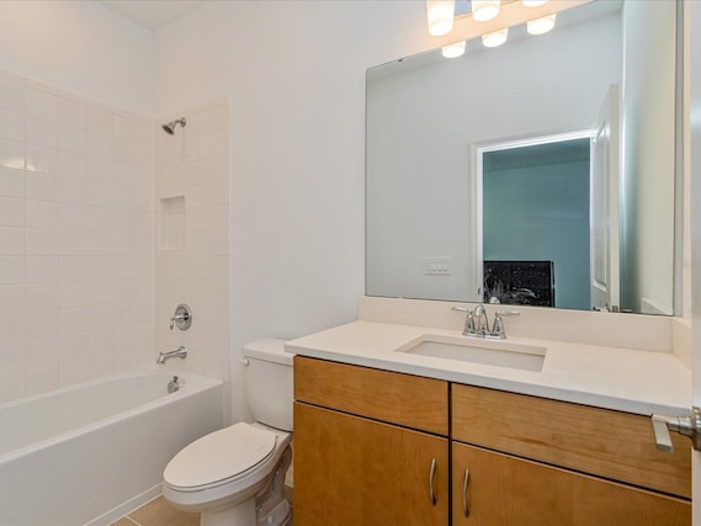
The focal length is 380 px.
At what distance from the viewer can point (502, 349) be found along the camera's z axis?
134 centimetres

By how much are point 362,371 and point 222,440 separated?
85 centimetres

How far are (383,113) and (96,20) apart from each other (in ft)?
6.24

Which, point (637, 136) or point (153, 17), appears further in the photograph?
point (153, 17)

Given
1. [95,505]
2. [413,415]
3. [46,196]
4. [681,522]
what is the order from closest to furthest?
1. [681,522]
2. [413,415]
3. [95,505]
4. [46,196]

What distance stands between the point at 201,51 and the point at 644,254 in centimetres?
247

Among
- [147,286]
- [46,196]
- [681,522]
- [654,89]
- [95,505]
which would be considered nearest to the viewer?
[681,522]

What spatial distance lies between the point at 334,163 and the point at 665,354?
4.66 feet

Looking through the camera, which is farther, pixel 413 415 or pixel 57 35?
pixel 57 35

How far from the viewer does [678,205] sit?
1.18 m

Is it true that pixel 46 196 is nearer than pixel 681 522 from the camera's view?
No

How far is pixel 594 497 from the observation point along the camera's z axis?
855mm

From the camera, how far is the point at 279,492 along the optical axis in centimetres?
175

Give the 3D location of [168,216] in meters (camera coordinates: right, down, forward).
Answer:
(-1.23, -0.32, 2.54)

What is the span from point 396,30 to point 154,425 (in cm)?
216

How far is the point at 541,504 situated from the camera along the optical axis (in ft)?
2.96

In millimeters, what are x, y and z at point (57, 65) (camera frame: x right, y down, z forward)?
(-1630, -1095, 2065)

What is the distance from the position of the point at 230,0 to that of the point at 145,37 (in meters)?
0.74

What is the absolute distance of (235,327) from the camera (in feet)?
7.10

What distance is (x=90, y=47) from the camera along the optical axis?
2.21 m

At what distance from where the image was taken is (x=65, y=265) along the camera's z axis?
2.10 metres

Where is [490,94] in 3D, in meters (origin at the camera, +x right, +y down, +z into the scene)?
(0.54, -0.65, 1.50)

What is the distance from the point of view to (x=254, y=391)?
1.81 m
